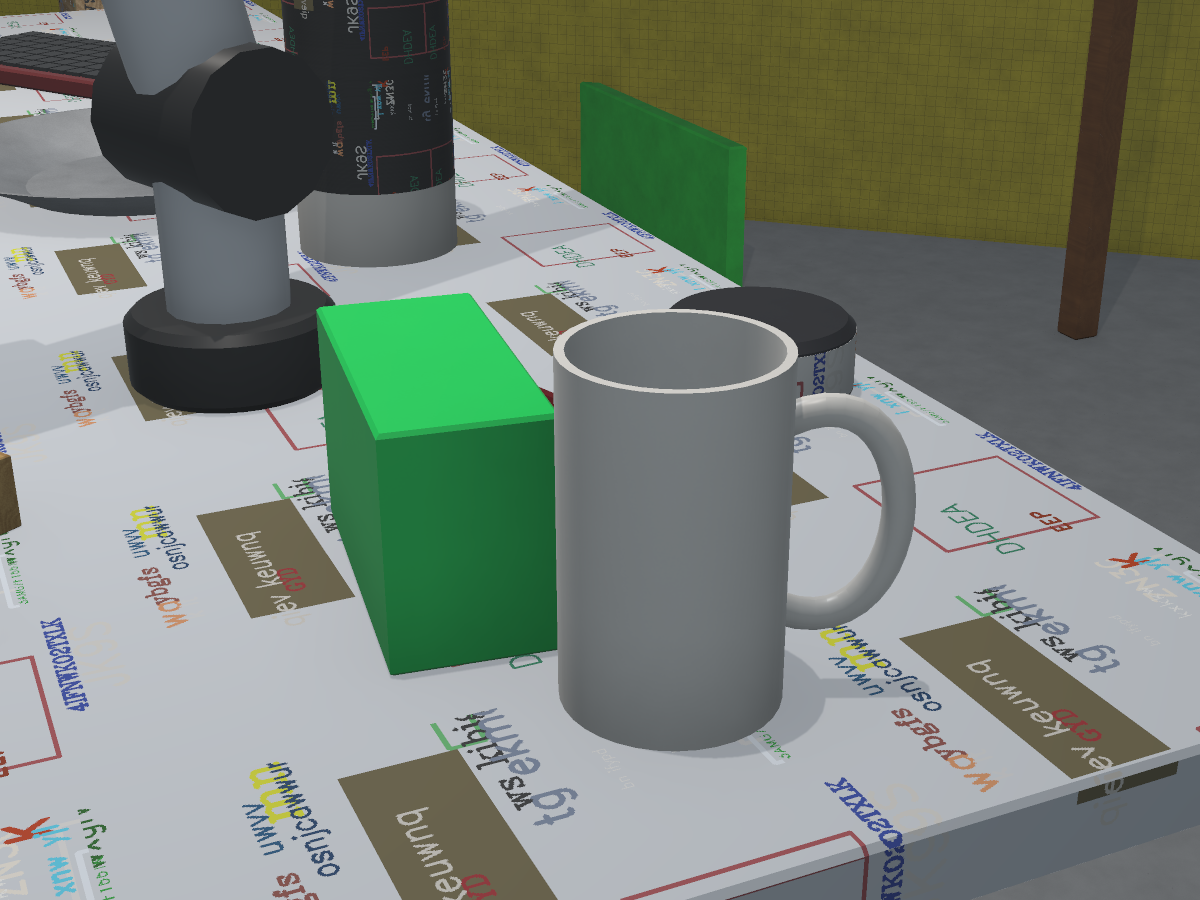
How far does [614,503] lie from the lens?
1.492 ft

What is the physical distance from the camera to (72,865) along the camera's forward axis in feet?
1.43

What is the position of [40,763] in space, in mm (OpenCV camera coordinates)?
(-159, 89, 477)

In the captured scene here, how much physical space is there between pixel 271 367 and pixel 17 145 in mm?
492

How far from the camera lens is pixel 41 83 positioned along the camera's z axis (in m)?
1.33

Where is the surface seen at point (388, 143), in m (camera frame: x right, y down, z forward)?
(-0.111, -0.161, 0.881)

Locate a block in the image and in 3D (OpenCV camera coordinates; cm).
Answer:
[440,480], at (-4.7, 0.9, 49.7)

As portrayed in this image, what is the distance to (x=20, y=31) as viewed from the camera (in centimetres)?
159.6

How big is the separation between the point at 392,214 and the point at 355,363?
1.218ft

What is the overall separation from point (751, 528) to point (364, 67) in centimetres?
48.7

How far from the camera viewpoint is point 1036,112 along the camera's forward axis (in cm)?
322.4

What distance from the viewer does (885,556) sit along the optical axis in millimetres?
490

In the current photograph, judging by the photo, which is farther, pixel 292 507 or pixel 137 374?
pixel 137 374

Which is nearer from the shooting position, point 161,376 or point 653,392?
point 653,392

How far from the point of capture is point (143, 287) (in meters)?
0.88

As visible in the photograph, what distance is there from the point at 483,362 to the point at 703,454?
0.393ft

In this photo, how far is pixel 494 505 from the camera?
0.51 m

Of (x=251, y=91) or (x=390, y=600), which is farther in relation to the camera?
(x=251, y=91)
